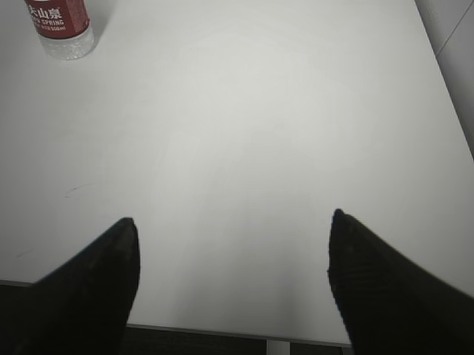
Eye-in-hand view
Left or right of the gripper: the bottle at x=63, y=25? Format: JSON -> {"value": "left"}
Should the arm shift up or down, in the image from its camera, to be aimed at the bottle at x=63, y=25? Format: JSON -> {"value": "up"}
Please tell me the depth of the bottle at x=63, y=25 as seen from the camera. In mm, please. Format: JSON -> {"value_mm": 434}
